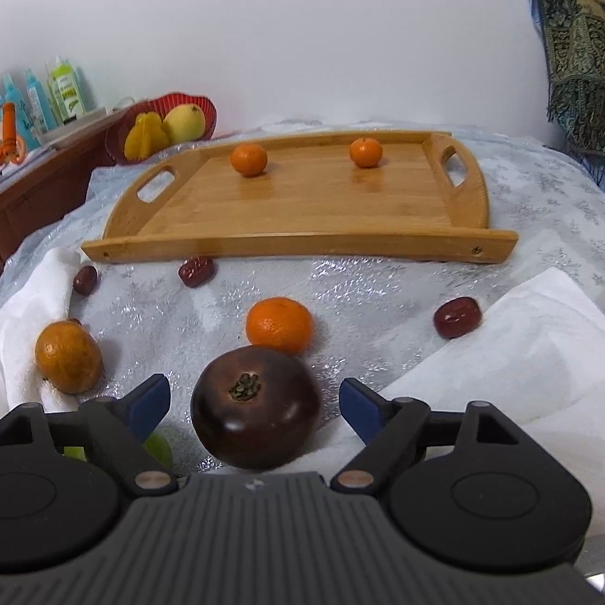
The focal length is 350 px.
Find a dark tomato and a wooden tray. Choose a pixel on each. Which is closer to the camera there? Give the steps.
Dark tomato: pixel (257, 406), depth ≈ 13.1 cm
Wooden tray: pixel (306, 205), depth ≈ 30.8 cm
Depths: 13.1 < 30.8
Answer: dark tomato
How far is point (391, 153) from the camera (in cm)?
36.6
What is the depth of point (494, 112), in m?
0.523
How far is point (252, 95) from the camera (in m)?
0.691
